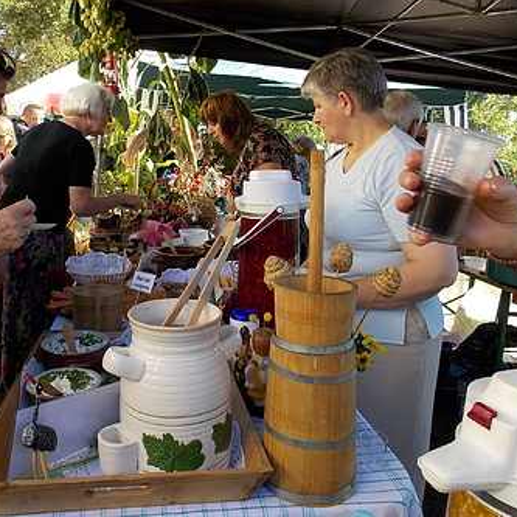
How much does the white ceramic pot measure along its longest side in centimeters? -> Estimated 24.1cm.
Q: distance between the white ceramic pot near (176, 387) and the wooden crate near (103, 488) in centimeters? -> I'd say 17.1cm.
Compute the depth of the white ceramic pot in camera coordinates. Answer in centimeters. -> It's roughly 84.9cm from the lens.
